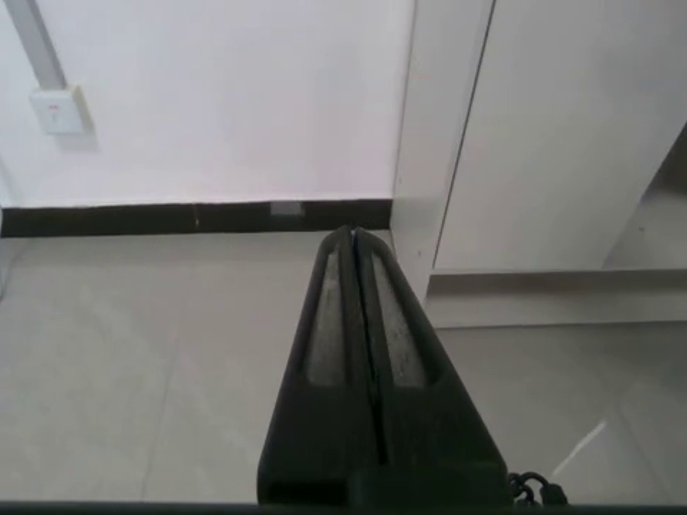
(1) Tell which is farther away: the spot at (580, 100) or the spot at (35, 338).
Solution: The spot at (35, 338)
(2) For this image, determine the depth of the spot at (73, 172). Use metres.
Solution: 0.749 metres
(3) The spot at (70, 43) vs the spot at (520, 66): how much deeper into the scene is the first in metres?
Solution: 0.170 metres
